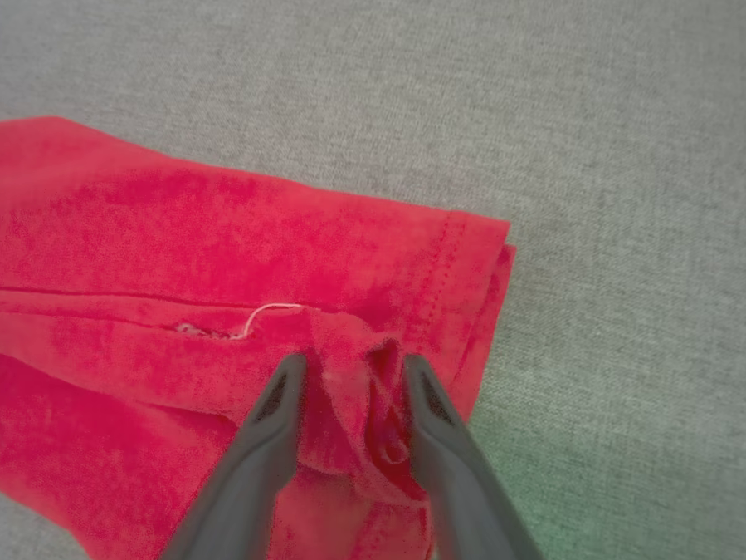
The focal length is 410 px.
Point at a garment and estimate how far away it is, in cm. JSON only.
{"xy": [52, 262], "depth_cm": 12.6}
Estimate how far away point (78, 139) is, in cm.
13.9
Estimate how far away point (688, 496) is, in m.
0.108
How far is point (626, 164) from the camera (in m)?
0.140
